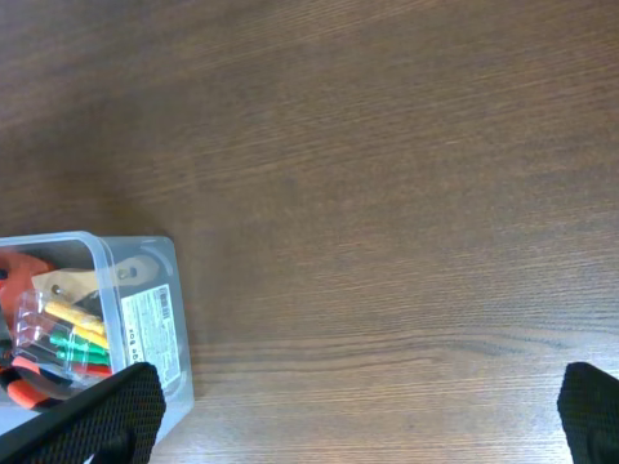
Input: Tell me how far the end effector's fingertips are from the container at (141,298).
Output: 0.276 meters
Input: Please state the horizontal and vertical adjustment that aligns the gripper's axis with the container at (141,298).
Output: left by 0.165 meters / down by 0.107 meters
